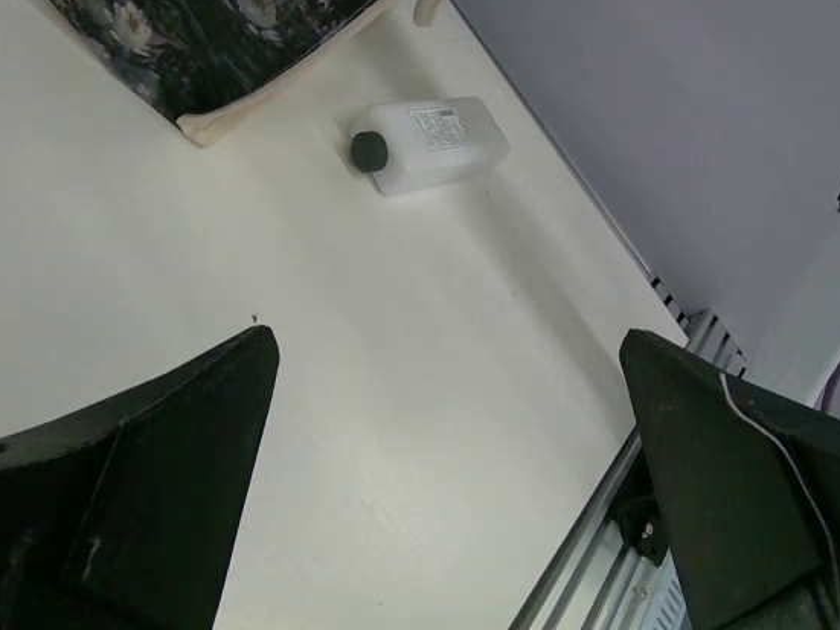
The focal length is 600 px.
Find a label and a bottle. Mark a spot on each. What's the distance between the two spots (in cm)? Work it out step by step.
Label: at (439, 125), depth ≈ 57.3 cm
Bottle: at (416, 145), depth ≈ 53.7 cm
Offset in the image plane ≈ 3.3 cm
Depth offset = 57.3 - 53.7 = 3.6 cm
Total distance = sqrt(offset in the image plane^2 + depth offset^2) = sqrt(3.3^2 + 3.6^2) = 4.9 cm
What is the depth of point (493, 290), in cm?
58.4
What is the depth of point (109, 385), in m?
0.34
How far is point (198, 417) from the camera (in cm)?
10.3
